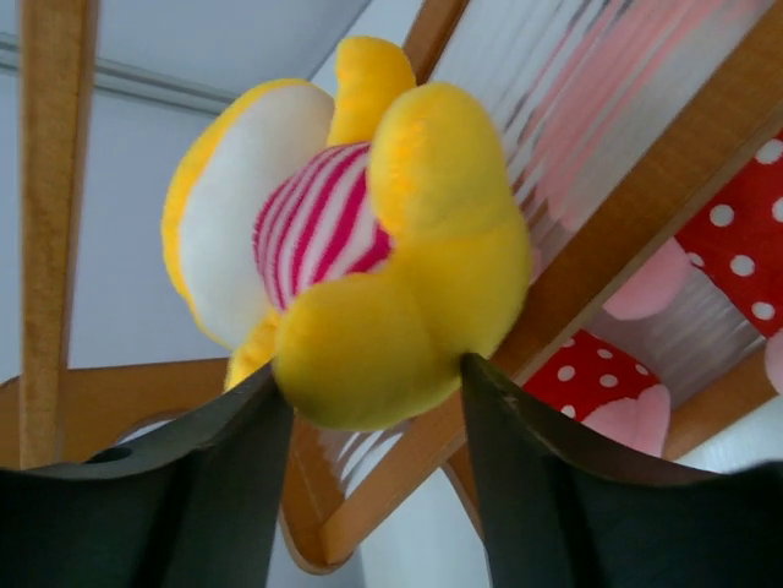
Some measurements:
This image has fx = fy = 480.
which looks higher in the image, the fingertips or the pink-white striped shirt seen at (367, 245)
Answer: The pink-white striped shirt seen at (367, 245)
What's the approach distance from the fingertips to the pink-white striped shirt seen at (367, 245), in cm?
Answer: 1.5
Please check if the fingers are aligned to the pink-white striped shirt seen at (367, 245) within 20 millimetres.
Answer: No
